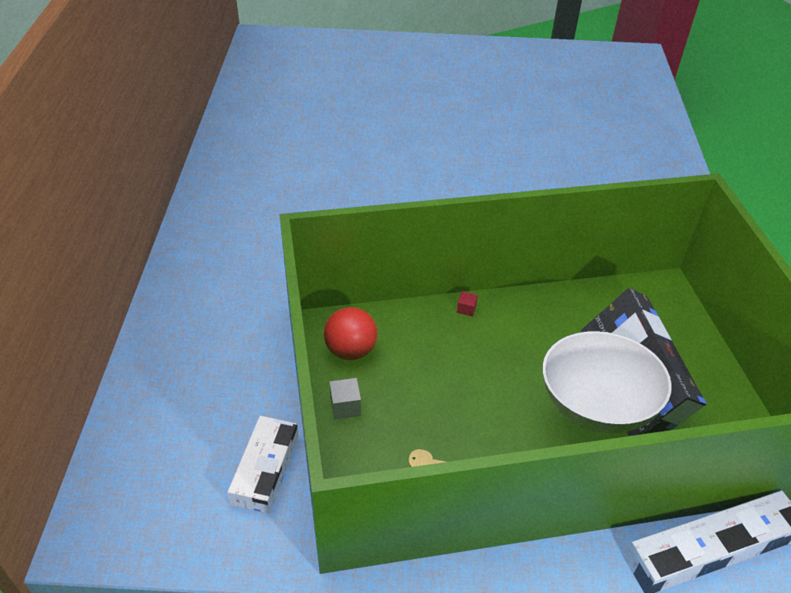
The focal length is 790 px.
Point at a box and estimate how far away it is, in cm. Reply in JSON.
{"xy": [263, 465], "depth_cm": 90.6}
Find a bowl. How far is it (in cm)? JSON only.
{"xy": [605, 381], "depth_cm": 97.8}
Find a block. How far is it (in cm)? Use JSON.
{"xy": [345, 398], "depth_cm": 96.5}
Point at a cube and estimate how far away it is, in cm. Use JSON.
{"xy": [466, 303], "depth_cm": 109.7}
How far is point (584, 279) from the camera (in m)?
1.171
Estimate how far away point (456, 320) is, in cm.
110.6
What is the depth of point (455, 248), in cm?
108.0
